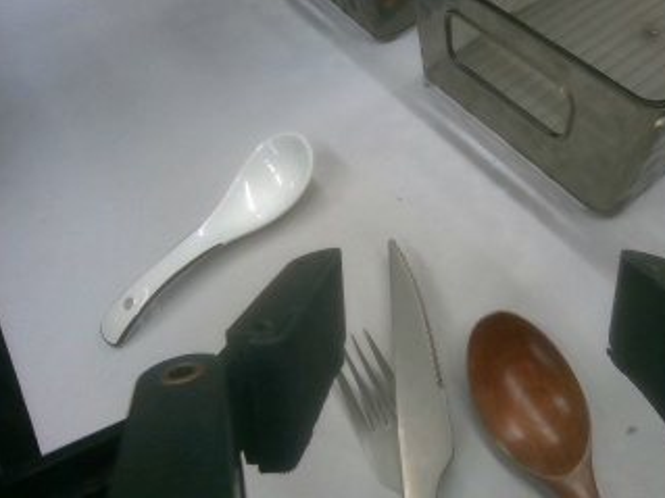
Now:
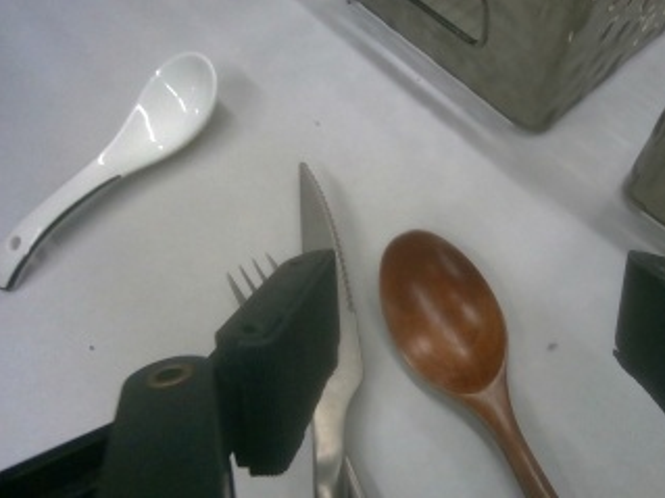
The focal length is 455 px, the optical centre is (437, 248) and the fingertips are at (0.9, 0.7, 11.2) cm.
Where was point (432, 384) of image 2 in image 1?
[517, 463]
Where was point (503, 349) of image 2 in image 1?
[586, 431]
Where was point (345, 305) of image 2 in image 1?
[434, 380]
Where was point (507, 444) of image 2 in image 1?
out of view
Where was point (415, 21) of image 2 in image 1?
[494, 109]
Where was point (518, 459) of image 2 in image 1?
out of view
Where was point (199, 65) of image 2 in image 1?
[296, 144]
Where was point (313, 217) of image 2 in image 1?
[402, 293]
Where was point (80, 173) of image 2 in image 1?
[186, 240]
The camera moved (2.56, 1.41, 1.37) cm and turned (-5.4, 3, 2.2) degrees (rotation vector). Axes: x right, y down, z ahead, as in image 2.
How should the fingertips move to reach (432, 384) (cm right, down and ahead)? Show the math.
Same point in image 1: (517, 463)
Lens distortion: small
Corrected for the turn = (517, 463) rotated by (5.4, -3, -2.2) degrees = (497, 409)
Parallax in x = 497 - 432 = 65 px
Pixels from centre = 497 - 437 = 60 px
Depth = (focal length * move right - pixels from centre * move ahead) / parallax = (455 * 2.56 - 60 * 1.37) / 65 = (1164.8 - 82.2) / 65 = 1082.6 / 65 = 16.7 cm
Right of the camera = (x - centre x) * depth / focal length = (432 - 437) * 16.7 / 455 = -0.2 cm
Down from the camera = (y - centre y) * depth / focal length = (384 - 248) * 16.7 / 455 = 5.0 cm
From the fingertips = (right, down, depth) - fingertips = (-0.2, 5.0, 16.7) - (0.9, 0.7, 11.2) = (-1.1, 4.3, 5.5) cm
Would closing now pinch that exact spot? no
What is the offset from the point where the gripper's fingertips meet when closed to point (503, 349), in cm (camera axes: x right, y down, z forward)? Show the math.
Same point in image 1: (586, 431)
Lens distortion: small
Corrected for the turn = (586, 431) rotated by (5.4, -3, -2.2) degrees = (562, 375)
Parallax in x = 562 - 503 = 59 px
Pixels from centre = 562 - 437 = 125 px
Depth = (focal length * move right - pixels from centre * move ahead) / parallax = (455 * 2.56 - 125 * 1.37) / 59 = (1164.8 - 171.25) / 59 = 993.55 / 59 = 16.8 cm
Right of the camera = (x - centre x) * depth / focal length = (503 - 437) * 16.8 / 455 = 2.4 cm
Down from the camera = (y - centre y) * depth / focal length = (349 - 248) * 16.8 / 455 = 3.7 cm
From the fingertips = (right, down, depth) - fingertips = (2.4, 3.7, 16.8) - (0.9, 0.7, 11.2) = (1.5, 3.0, 5.6) cm
Would closing now pinch that exact spot? no
